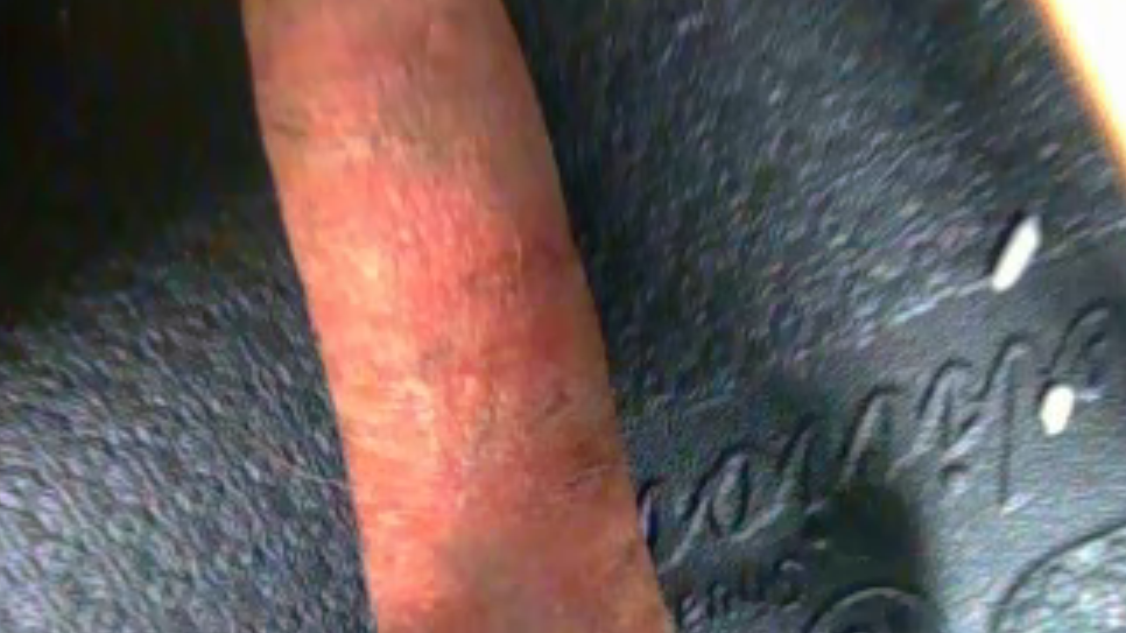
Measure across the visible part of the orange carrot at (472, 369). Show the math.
Physical size: about 2.1 cm
Edge pixels: (336, 408), (599, 335)
Size in pixels = sqrt((599 - 336)^2 + (408 - 335)^2) = 273 px
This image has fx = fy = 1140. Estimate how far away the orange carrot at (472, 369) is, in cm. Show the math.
Distance = focal length * physical size / size in pixels = 1140 * 2.1 / 273 = 8.8 cm
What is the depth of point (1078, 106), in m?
0.099
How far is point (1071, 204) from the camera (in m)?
0.101
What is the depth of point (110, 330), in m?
0.095
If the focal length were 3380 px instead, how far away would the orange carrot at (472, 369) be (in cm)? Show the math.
Distance = focal length * physical size / size in pixels = 3380 * 2.1 / 273 = 26.0 cm
